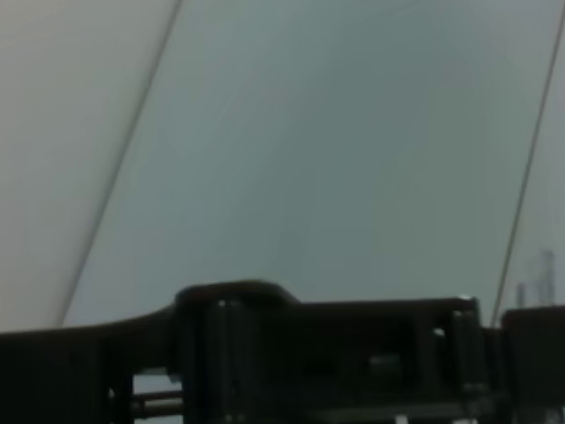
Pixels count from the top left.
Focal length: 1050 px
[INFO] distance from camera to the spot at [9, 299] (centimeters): 85.3
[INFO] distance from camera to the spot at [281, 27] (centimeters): 84.7
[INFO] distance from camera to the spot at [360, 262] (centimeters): 67.8
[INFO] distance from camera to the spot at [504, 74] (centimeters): 66.3
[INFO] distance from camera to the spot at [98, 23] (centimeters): 91.2
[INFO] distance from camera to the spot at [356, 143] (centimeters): 72.9
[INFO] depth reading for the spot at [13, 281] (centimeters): 85.6
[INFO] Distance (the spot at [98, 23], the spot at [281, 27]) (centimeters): 17.1
